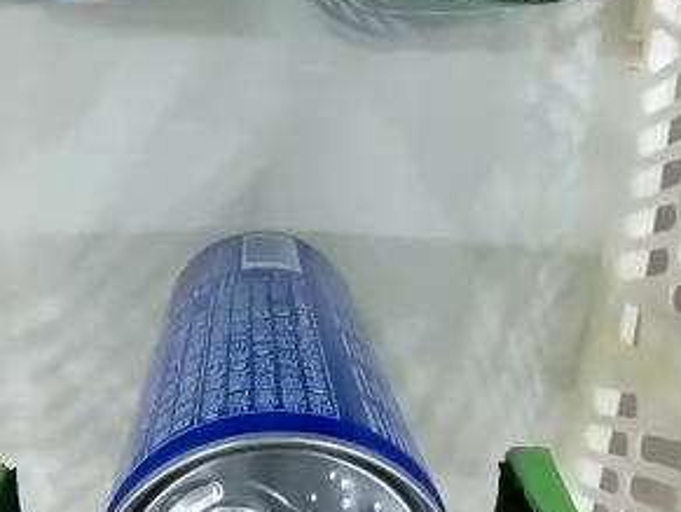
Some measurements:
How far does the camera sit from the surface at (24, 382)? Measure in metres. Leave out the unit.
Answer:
0.24
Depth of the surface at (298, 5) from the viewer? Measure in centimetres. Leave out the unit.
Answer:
22
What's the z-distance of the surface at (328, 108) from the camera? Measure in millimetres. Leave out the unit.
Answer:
227
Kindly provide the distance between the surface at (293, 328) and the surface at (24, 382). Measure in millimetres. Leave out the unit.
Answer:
122
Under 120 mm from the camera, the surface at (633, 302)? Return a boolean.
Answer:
False
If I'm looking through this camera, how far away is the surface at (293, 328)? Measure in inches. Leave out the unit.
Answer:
6
